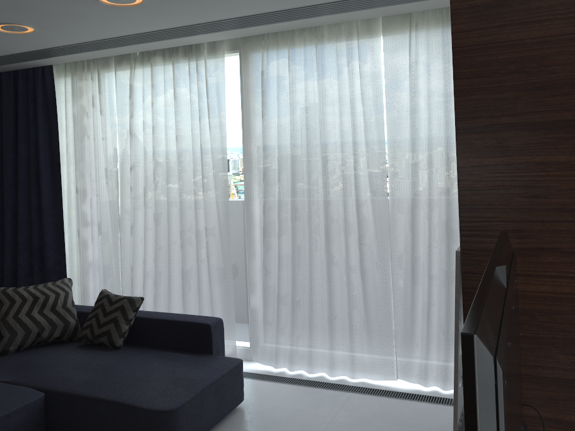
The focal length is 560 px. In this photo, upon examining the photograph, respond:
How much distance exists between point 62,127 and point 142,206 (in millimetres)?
1141

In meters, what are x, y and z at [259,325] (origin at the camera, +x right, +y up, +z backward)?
(-0.22, -0.84, -4.41)

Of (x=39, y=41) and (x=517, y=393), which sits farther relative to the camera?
(x=39, y=41)

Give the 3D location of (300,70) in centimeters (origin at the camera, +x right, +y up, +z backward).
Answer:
(9, 108, -409)

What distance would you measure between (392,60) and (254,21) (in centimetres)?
99

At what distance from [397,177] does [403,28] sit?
1.03m

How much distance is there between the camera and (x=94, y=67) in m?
4.85

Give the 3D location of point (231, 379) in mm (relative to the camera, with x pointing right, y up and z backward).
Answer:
(-347, -1017, -3595)

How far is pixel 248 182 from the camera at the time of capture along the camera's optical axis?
14.1ft

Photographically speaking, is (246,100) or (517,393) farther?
(246,100)

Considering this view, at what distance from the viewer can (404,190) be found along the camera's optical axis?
12.8ft

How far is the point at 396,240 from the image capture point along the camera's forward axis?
3.90 m

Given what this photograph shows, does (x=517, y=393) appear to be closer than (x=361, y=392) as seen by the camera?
Yes

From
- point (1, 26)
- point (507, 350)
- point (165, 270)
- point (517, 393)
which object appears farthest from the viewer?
point (165, 270)

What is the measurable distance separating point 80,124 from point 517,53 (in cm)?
408

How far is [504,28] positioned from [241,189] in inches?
112

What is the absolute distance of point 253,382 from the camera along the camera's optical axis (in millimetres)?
4148

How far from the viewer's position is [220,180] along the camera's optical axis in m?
4.49

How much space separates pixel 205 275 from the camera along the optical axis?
15.2 feet

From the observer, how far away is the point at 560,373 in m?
2.01

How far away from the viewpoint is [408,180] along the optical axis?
3867 millimetres

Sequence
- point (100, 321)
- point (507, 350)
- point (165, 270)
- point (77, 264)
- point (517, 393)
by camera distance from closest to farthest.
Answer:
point (507, 350)
point (517, 393)
point (100, 321)
point (165, 270)
point (77, 264)

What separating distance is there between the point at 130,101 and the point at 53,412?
251 cm
